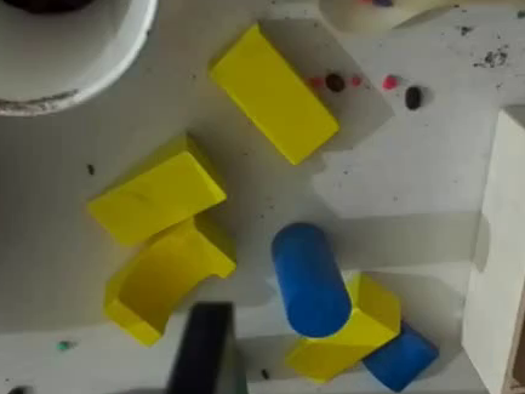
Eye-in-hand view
I'm curious how wide the round blue block seen at column 308, row 274 is.
A) 1 inch
B) 2 inches
A) 1 inch
0.68 inches of clearance, enough for the yellow block seen at column 264, row 86?
A) No
B) Yes
A) No
